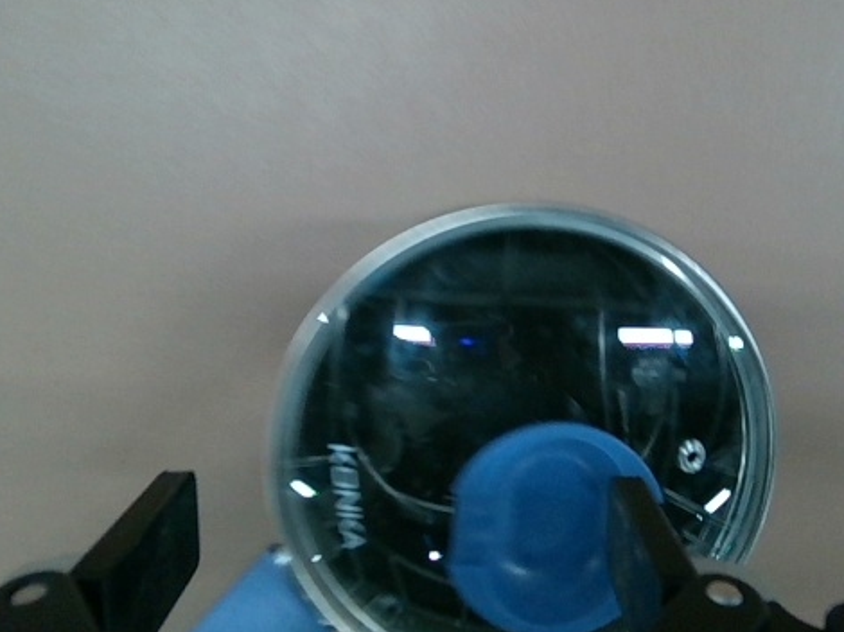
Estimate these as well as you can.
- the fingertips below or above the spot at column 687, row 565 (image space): above
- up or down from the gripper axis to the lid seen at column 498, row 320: up
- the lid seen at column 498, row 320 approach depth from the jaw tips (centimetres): 6.5
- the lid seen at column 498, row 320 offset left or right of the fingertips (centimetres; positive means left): -2.6
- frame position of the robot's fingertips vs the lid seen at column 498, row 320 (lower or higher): lower
